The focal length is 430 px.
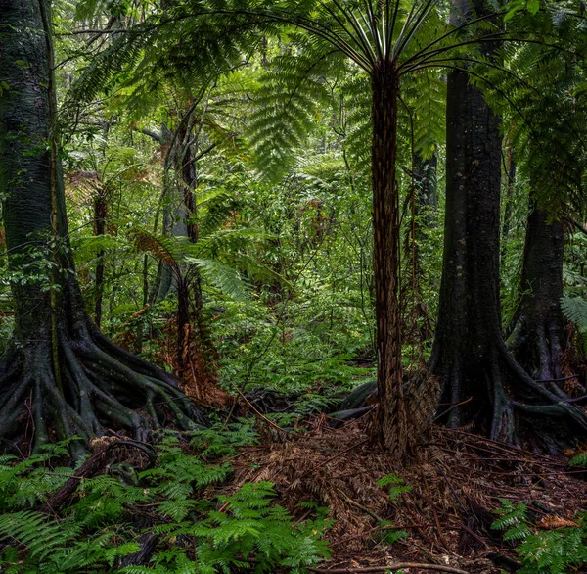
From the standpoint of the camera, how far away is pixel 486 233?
385cm

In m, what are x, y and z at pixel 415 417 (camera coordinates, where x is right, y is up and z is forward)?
(0.78, -0.84, 2.78)

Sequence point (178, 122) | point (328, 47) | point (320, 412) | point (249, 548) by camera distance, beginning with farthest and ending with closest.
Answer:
point (178, 122), point (320, 412), point (328, 47), point (249, 548)

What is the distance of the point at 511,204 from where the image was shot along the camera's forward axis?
22.1 ft

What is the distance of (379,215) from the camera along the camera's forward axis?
264 centimetres

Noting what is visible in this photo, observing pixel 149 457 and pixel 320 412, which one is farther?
pixel 320 412

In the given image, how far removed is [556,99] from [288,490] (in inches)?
122

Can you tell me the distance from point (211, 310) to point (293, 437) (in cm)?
447

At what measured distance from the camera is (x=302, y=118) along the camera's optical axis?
131 inches

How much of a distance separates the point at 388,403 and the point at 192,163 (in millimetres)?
5341

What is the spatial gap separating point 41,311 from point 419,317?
3.39 m

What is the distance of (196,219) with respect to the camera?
5.82 metres

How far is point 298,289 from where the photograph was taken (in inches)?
265

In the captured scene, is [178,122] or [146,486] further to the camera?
[178,122]

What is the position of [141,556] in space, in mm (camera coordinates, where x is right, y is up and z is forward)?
(-715, -1267, 2041)

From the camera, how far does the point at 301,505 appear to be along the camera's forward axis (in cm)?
256

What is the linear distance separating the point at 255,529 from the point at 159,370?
2.84 meters

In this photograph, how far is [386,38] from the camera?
2.45 meters

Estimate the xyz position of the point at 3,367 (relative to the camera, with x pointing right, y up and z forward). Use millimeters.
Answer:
(-2673, -744, 4000)

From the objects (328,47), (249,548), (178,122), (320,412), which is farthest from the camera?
(178,122)

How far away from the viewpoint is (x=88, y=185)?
588 cm

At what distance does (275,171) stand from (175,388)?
8.02 ft

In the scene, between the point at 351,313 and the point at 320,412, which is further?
the point at 351,313
